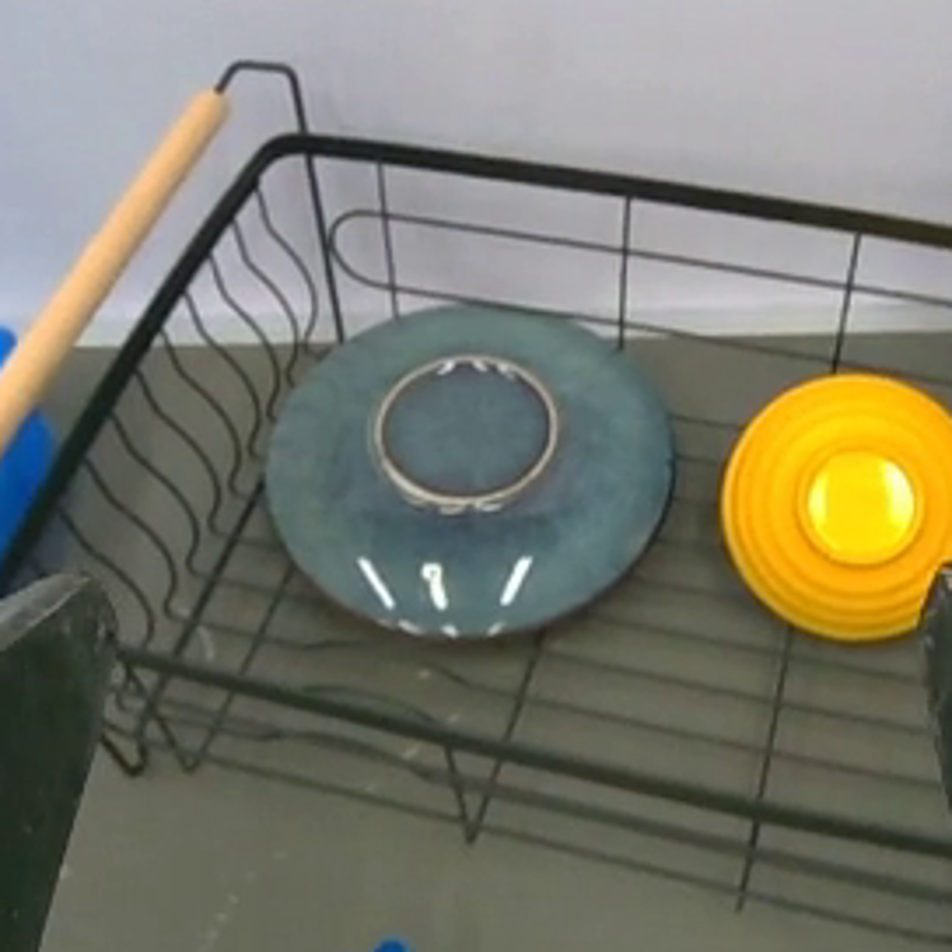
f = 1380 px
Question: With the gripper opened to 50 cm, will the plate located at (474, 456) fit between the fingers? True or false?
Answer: true

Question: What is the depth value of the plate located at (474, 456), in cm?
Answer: 68 cm

